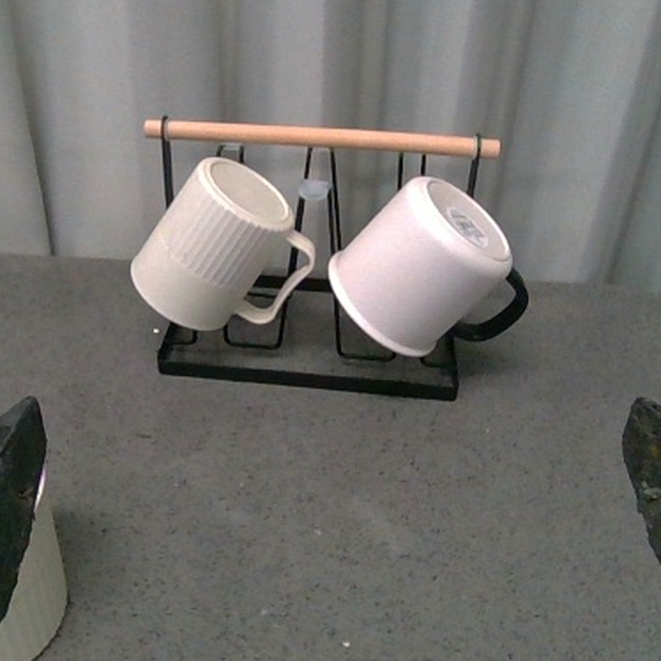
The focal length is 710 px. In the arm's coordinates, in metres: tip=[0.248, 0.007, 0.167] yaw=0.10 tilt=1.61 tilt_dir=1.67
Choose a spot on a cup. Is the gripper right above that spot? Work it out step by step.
Cup: pixel (39, 592)
Going straight down, the gripper lands: below the picture
Offset right in the picture ≈ -0.120 m
Offset up in the picture ≈ 0.143 m
Picture right, in the arm's axes = (cos(yaw), sin(yaw)) = (cos(0.10), sin(0.10)) = (0.995, 0.100)
Picture up, in the arm's axes = (-sin(yaw), cos(yaw)) = (-0.100, 0.995)
Move = offset right × picture right + offset up × picture up = -0.120 × (0.995, 0.100) + 0.143 × (-0.100, 0.995) = (-0.134, 0.130) m
New position = tip + move = (0.248, 0.007) + (-0.134, 0.130) = (0.114, 0.137) m
Distance to move = √((-0.134)² + 0.130²) = 0.187 m
Lined up (within 0.02 m)? 0.187 ≥ 0.02, so no
